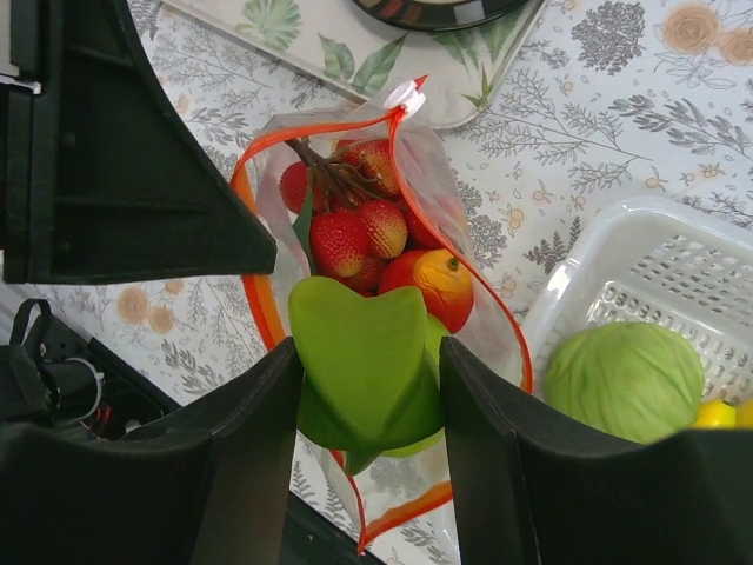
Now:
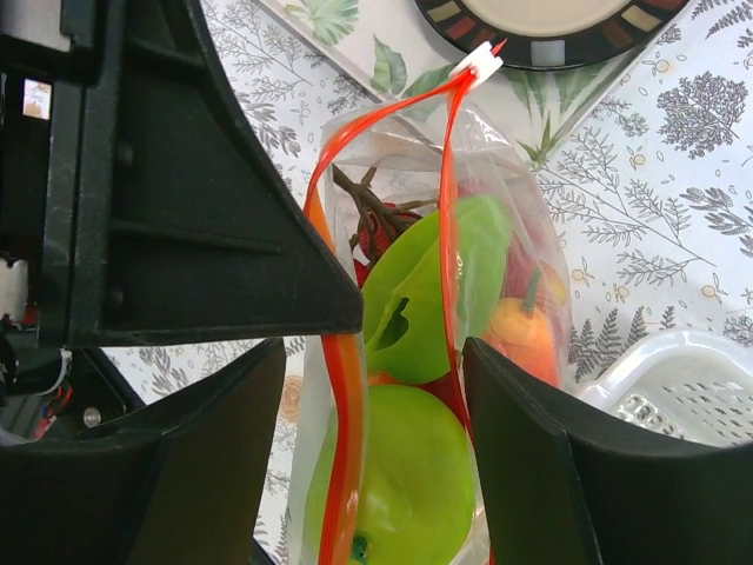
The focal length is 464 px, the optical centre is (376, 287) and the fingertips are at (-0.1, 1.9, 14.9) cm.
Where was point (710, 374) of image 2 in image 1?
[656, 236]
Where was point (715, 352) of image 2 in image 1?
[653, 211]
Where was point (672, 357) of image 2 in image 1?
[620, 226]
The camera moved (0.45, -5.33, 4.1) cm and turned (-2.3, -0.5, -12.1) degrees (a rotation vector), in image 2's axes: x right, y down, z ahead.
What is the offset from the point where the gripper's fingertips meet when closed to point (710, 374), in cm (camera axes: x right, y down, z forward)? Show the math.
Same point in image 1: (656, 236)
Lens distortion: small
Corrected for the turn = (656, 236) rotated by (2.3, 0.5, 12.1) degrees = (669, 278)
Disparity in y = 278 - 374 = -96 px
Pixels from centre = 278 - 287 = -9 px
Depth = (focal length * move down - pixels from centre * move ahead) / disparity = (464 * (-5.33) - (-9) * 4.1) / (-96) = (-2473.12 - (-36.9)) / (-96) = -2436.22 / (-96) = 25.4 cm
Right of the camera ~ 18.5 cm
Down from the camera ~ 4.8 cm
From the fingertips = (right, down, depth) - fingertips = (18.5, 4.8, 25.4) - (-0.1, 1.9, 14.9) = (18.6, 2.9, 10.5) cm
Between the fingers? no
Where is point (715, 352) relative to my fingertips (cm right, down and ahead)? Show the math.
Same point in image 1: (653, 211)
Lens distortion: small
Corrected for the turn = (653, 211) rotated by (2.3, 0.5, 12.1) degrees = (672, 252)
Disparity in y = 252 - 352 = -100 px
Pixels from centre = 252 - 287 = -35 px
Depth = (focal length * move down - pixels from centre * move ahead) / disparity = (464 * (-5.33) - (-35) * 4.1) / (-100) = (-2473.12 - (-143.5)) / (-100) = -2329.62 / (-100) = 23.3 cm
Right of the camera ~ 17.3 cm
Down from the camera ~ 3.3 cm
From the fingertips = (right, down, depth) - fingertips = (17.3, 3.3, 23.3) - (-0.1, 1.9, 14.9) = (17.4, 1.4, 8.4) cm
Between the fingers? no
